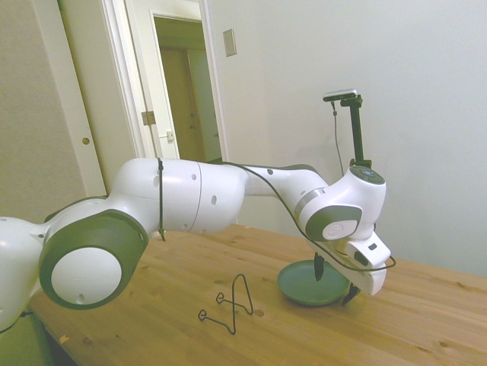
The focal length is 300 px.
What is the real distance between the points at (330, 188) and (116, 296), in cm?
38.3
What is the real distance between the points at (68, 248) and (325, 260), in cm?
58.0
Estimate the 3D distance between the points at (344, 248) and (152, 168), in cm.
41.6
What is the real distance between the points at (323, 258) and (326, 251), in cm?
3.9
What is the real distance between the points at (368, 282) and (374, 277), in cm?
2.9
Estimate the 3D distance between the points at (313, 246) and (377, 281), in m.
0.168
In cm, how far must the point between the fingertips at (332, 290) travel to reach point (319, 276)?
4.4
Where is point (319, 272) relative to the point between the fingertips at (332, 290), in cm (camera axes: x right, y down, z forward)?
-3.1, -4.4, 0.3
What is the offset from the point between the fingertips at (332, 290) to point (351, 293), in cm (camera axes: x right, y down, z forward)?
2.2, -2.1, -7.1
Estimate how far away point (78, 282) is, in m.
0.316
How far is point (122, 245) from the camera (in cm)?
34.6
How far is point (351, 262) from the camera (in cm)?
63.8
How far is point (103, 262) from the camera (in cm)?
32.8
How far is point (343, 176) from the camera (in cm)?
55.3
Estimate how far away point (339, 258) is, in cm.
65.9
